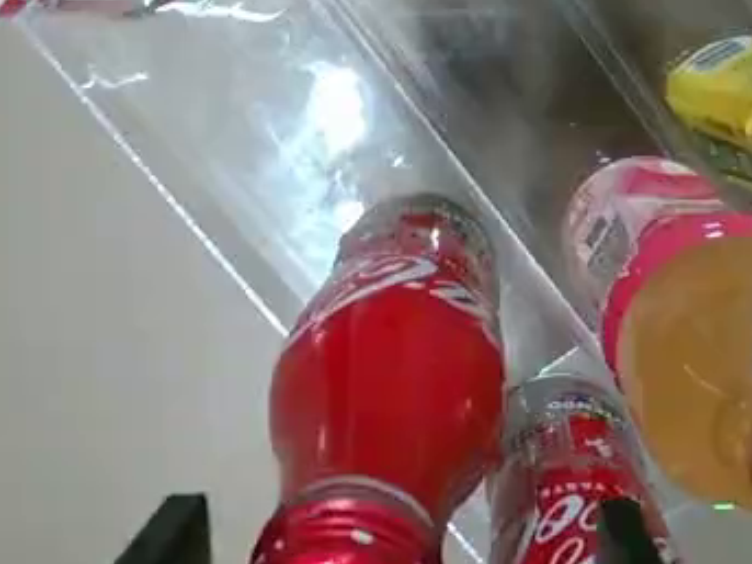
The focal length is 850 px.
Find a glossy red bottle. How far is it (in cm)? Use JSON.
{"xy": [391, 374], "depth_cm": 15.8}
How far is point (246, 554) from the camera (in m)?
0.490
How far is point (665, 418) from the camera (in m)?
0.197
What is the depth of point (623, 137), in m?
0.428
